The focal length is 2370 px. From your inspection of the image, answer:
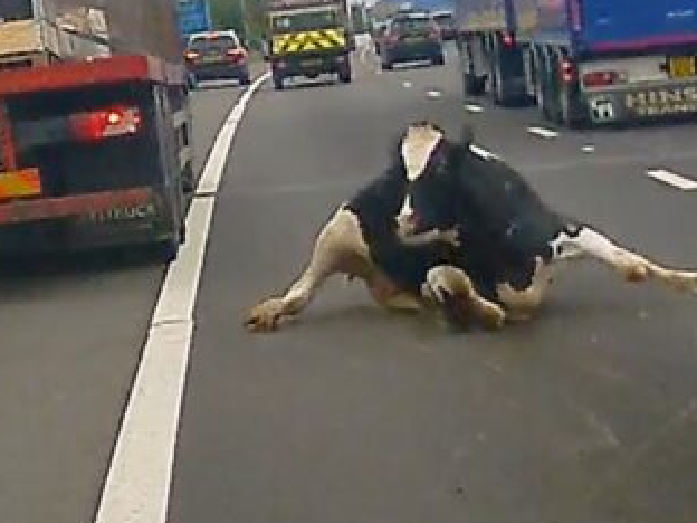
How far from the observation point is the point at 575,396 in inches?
364

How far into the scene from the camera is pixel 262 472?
823cm

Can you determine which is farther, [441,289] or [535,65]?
[535,65]

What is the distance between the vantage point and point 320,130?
105ft

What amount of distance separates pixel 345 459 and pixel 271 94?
4411 centimetres

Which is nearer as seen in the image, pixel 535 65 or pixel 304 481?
pixel 304 481

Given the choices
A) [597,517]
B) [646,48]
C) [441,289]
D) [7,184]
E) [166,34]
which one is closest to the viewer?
[597,517]

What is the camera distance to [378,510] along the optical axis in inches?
295

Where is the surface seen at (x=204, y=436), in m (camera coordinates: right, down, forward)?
(-0.54, 0.66, 9.01)

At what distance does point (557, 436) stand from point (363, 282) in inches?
157

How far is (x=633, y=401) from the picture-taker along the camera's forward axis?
9.08 meters

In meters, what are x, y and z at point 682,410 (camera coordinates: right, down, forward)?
(1.25, 0.55, 8.82)

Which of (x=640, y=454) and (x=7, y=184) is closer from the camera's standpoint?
(x=640, y=454)

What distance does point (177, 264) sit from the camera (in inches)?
595

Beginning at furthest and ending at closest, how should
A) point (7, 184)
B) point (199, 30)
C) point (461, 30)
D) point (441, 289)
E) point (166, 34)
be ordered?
1. point (199, 30)
2. point (461, 30)
3. point (166, 34)
4. point (7, 184)
5. point (441, 289)

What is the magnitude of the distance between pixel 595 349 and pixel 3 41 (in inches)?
225

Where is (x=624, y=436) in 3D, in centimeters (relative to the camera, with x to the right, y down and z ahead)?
(98, 62, 841)

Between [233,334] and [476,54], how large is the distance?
1003 inches

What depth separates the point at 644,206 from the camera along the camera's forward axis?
16.6 meters

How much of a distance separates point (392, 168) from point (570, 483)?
4.14m

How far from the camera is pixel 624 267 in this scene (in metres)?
11.8

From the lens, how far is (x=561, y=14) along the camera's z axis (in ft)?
84.1

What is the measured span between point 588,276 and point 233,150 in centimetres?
1585
